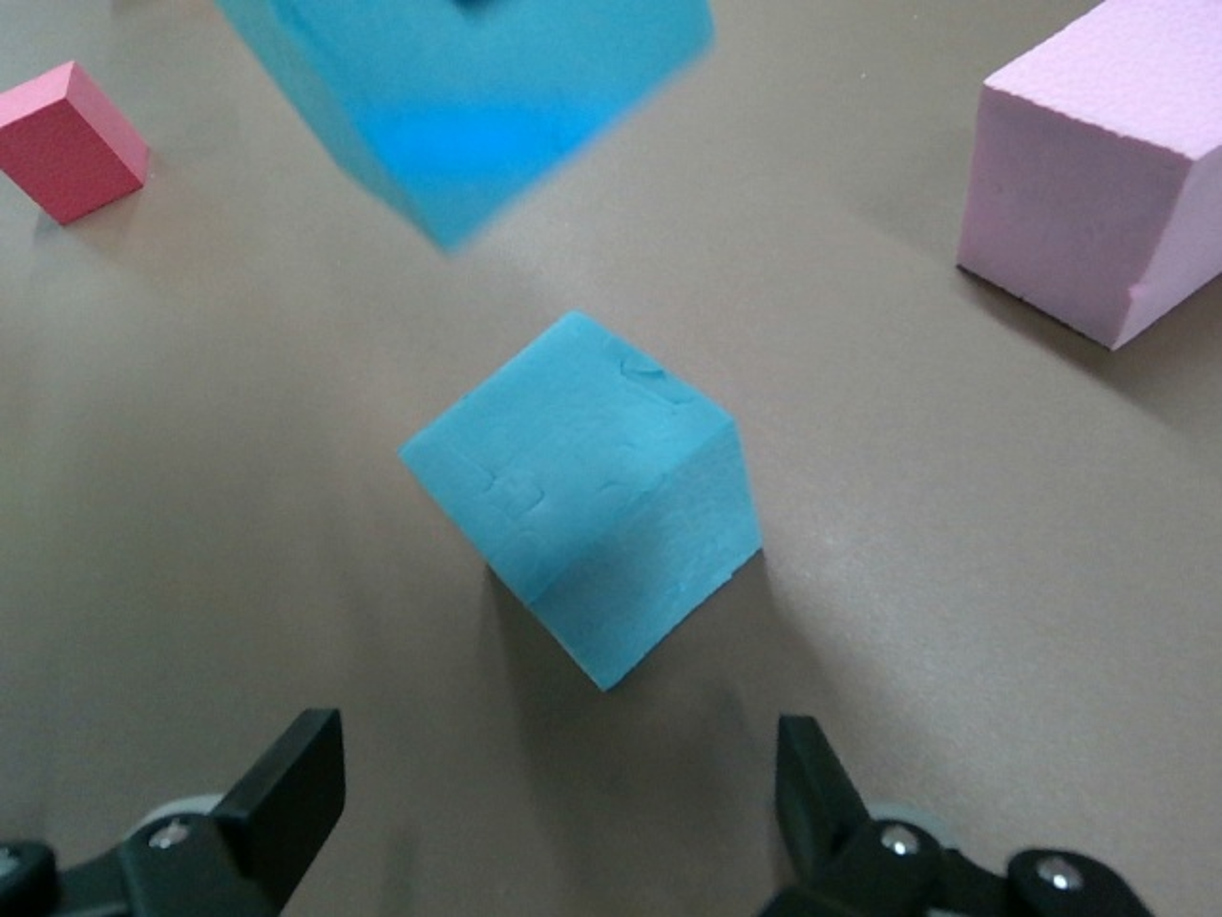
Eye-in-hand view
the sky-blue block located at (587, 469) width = 8.1 centimetres.
